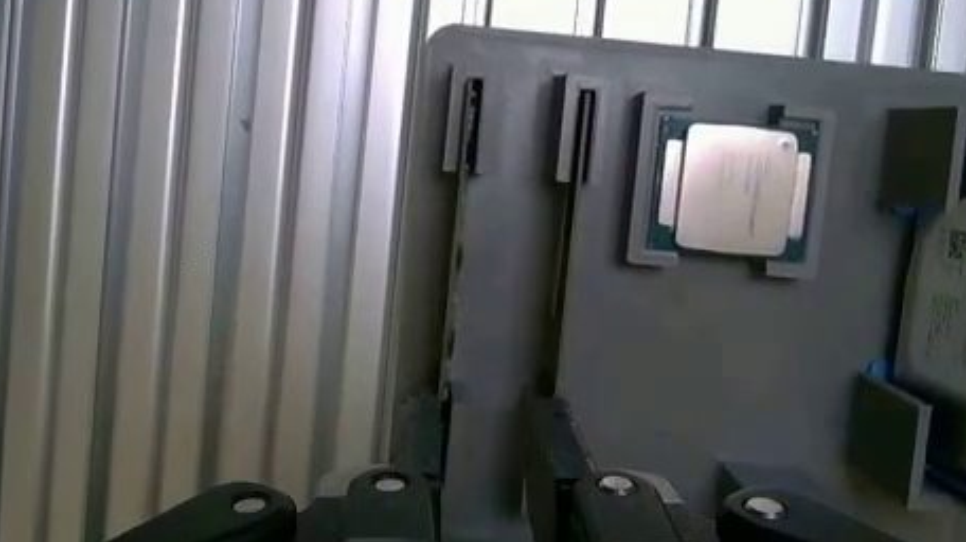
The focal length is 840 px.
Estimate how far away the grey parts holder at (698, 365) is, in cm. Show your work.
Actual size ≈ 17.4 cm
Opposite edges: (401, 280), (894, 325)
Size in pixels = √((894 − 401)² + (325 − 280)²) = 495 px
Depth = focal length × actual size ÷ size in pixels = 840 × 17.4 ÷ 495 = 29.5 cm
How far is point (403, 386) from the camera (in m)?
0.298
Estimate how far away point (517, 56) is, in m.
0.288
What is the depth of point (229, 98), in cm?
29.9
